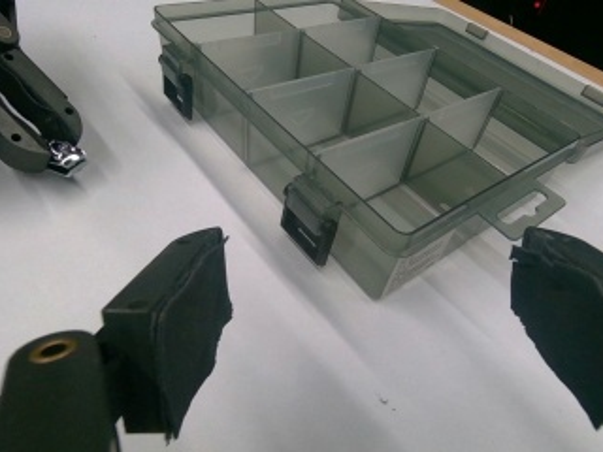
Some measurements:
The surface at <211, 57> is at a depth of 212 mm.
The surface at <543, 334> is at a depth of 78 mm.
The surface at <302, 49> is at a depth of 236 mm.
The surface at <115, 85> is at a depth of 247 mm.
The surface at <159, 132> is at a depth of 222 mm.
The surface at <473, 87> is at a depth of 225 mm.
The camera depth at the surface at <426, 93> is 253 mm.
